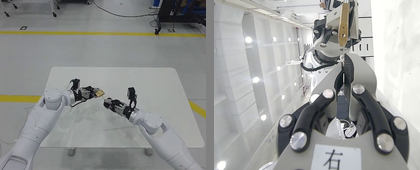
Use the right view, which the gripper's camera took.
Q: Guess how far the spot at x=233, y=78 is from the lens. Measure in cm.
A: 342.3 cm
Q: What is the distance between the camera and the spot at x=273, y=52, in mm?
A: 4935 mm
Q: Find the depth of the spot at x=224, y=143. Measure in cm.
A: 333.3 cm
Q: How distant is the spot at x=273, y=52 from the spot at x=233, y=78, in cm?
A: 195.2 cm
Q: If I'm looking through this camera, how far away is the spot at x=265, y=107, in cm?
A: 465.1 cm
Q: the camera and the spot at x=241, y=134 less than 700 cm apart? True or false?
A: true
